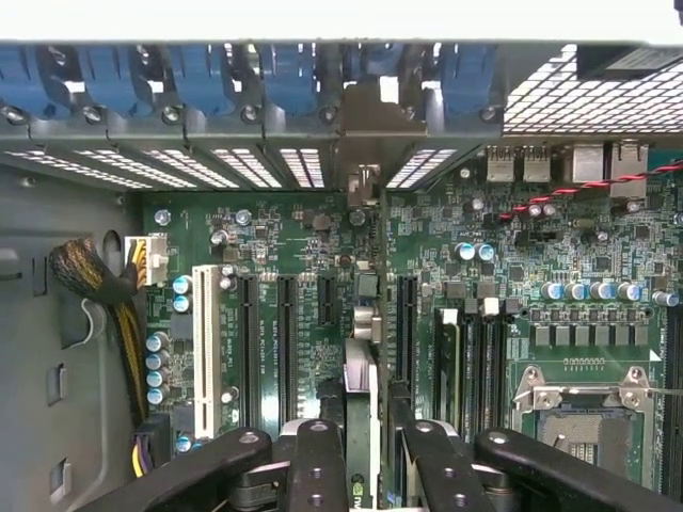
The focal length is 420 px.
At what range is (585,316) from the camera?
0.219m

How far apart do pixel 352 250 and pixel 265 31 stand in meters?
0.155

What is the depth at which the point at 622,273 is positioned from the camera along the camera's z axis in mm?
219

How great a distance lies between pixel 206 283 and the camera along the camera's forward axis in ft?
0.670

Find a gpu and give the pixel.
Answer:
[363, 352]

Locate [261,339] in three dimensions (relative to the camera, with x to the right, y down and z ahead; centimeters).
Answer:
(-4.1, 4.1, 21.8)

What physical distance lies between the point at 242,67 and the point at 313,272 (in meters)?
0.129

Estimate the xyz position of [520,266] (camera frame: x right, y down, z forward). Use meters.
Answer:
(0.094, 0.003, 0.218)

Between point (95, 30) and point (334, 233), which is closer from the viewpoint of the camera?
point (95, 30)

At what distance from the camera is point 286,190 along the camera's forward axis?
21.3 cm

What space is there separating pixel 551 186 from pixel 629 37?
0.503ft

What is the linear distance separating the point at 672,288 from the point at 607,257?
0.130 ft

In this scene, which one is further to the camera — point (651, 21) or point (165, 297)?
point (165, 297)

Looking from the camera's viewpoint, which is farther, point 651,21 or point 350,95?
point 350,95

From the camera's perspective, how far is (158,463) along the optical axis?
204mm

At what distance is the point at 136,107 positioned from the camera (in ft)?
0.337

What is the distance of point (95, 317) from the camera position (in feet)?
0.575

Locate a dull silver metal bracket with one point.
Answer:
[368, 123]

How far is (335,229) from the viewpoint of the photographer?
0.217m

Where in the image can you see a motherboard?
(555, 276)
